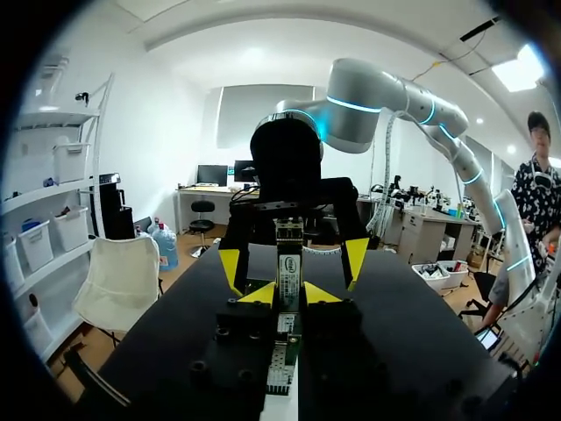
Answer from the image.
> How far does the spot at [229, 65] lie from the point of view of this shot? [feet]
Maybe 6.6 ft.
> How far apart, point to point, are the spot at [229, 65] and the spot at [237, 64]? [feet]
Just about 0.4 ft.
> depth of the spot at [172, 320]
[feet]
That's 0.8 ft.
